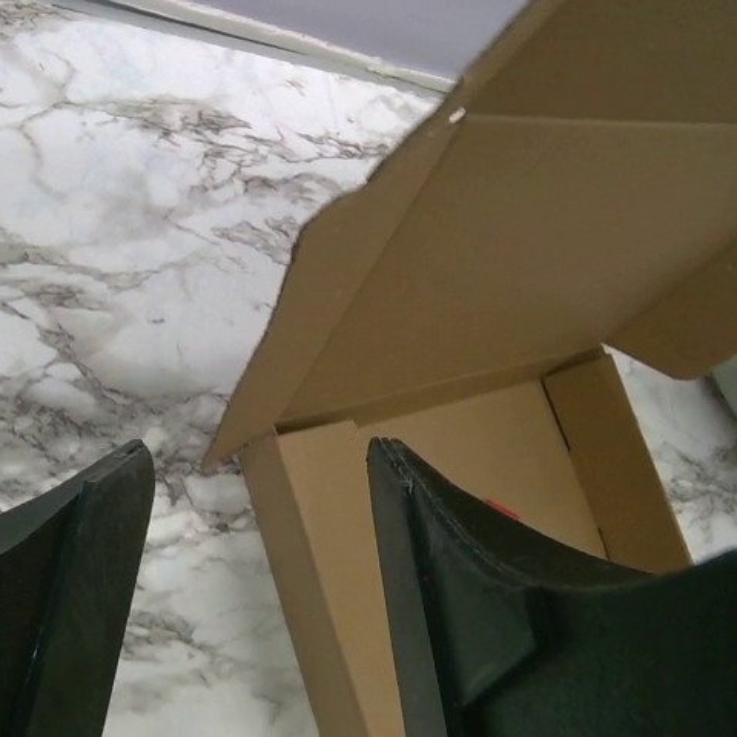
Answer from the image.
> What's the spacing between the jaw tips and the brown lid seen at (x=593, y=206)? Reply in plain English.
The straight-line distance between the gripper tips and the brown lid seen at (x=593, y=206) is 18.1 cm.
